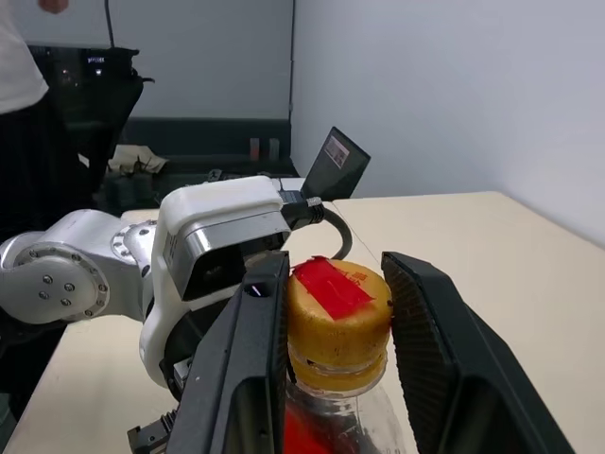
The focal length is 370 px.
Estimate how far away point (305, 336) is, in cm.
8.6
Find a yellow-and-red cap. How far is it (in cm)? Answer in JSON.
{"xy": [337, 317], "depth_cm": 8.3}
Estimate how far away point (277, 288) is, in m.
0.076
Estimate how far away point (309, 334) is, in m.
0.085
